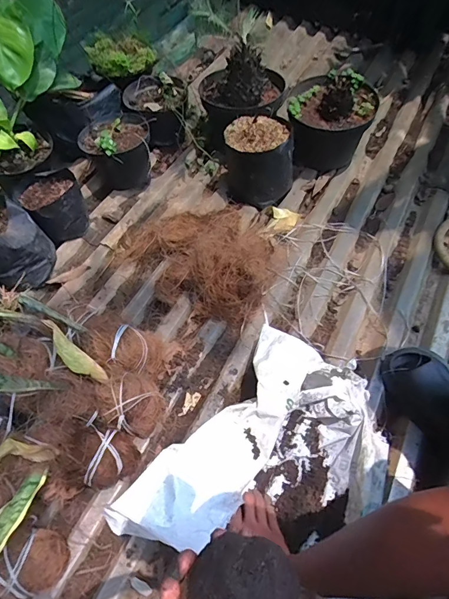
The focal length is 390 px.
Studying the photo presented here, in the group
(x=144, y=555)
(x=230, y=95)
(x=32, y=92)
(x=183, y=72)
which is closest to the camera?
(x=144, y=555)

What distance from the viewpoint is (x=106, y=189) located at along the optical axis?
1013 mm

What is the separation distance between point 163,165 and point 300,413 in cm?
76.7

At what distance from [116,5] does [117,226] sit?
2.917 feet

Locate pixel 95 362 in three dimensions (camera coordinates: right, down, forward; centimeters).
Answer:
(-21.4, 10.4, 65.5)

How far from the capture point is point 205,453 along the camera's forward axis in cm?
55.5

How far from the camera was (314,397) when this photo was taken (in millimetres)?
648

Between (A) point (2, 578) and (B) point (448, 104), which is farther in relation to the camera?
(B) point (448, 104)

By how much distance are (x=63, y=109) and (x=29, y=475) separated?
88.8cm

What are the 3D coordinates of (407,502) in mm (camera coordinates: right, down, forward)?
(162, 179, 348)

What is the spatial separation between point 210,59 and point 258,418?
137.3 cm

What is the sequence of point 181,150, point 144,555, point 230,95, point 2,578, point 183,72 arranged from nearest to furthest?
point 2,578 < point 144,555 < point 230,95 < point 181,150 < point 183,72

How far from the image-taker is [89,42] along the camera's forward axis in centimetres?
107.3

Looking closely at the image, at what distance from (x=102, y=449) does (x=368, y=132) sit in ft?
3.534

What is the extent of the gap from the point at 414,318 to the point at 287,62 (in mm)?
1091

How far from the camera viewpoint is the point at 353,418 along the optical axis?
631 millimetres

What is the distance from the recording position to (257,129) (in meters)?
0.911

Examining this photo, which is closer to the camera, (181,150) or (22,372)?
(22,372)

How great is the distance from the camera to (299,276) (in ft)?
2.812

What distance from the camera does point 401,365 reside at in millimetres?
708

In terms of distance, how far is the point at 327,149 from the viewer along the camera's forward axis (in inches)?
39.68

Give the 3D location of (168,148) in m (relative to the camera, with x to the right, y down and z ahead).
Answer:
(-0.159, -0.426, 1.117)

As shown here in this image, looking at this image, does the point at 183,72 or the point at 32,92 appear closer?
the point at 32,92
